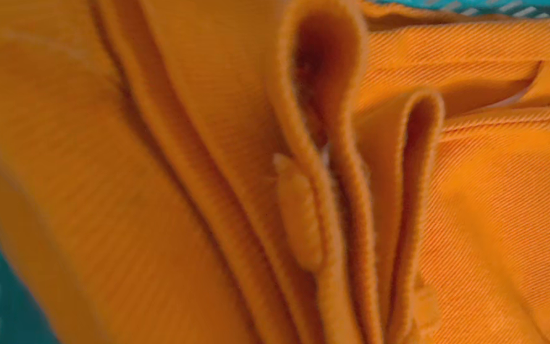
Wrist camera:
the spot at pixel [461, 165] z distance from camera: 177 mm
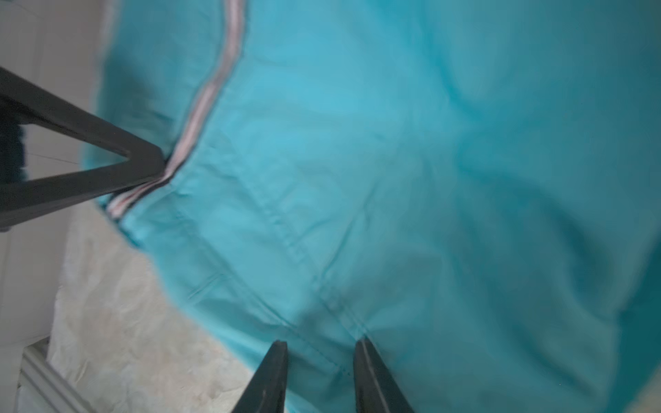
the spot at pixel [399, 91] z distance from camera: 106 mm
